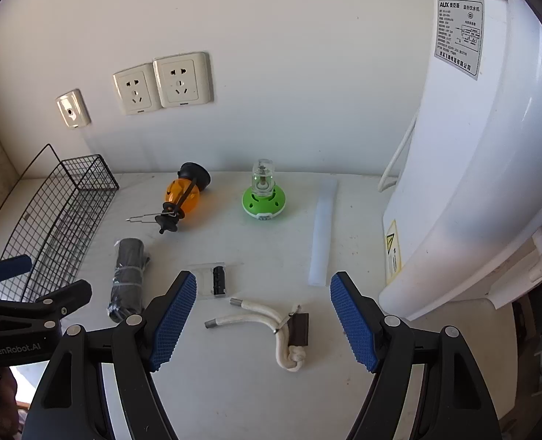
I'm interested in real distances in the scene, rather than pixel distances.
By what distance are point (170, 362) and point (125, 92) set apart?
1.319ft

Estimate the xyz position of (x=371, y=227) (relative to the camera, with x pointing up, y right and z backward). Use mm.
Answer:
(-11, 151, -318)

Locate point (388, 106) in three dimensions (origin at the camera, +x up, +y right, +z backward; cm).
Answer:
(17.3, 18.3, -28.4)

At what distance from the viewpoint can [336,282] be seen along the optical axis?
0.356 feet

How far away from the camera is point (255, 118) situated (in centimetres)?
32.6

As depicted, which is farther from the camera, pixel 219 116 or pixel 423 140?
pixel 219 116

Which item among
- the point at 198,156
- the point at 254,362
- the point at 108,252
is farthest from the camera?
the point at 198,156

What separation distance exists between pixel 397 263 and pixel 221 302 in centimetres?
21.7

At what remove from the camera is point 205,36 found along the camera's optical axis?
0.722 feet

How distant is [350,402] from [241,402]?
0.12 metres

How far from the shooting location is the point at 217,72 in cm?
26.5

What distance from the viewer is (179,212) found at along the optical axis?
12.06 inches

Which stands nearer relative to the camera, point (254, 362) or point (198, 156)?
point (254, 362)

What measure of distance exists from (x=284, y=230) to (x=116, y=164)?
0.39 meters

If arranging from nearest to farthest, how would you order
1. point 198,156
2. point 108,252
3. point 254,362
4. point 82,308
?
point 254,362
point 82,308
point 108,252
point 198,156

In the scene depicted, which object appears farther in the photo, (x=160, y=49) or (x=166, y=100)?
(x=166, y=100)

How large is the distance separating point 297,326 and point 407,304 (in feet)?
0.41

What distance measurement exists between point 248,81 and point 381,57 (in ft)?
0.63

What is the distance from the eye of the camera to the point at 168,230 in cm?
30.9

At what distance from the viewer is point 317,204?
1.139ft

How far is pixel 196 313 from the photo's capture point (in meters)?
0.25

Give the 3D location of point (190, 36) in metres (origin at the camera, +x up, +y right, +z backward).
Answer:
(0.249, -0.106, -0.217)

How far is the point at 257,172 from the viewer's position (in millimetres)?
279
